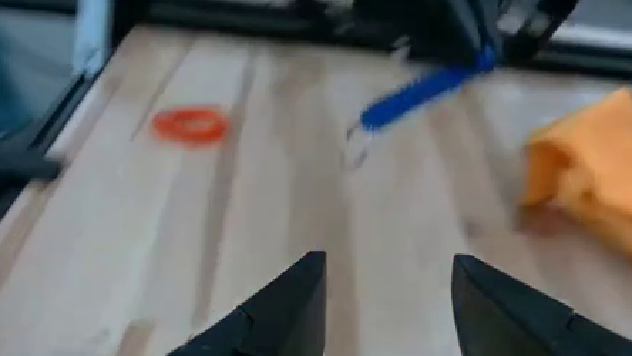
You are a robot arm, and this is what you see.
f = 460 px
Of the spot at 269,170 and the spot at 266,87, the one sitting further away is the spot at 266,87.
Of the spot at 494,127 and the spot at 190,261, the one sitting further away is the spot at 494,127.
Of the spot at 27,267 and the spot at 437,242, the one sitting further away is the spot at 437,242.
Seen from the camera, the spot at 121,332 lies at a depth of twenty-six centimetres.
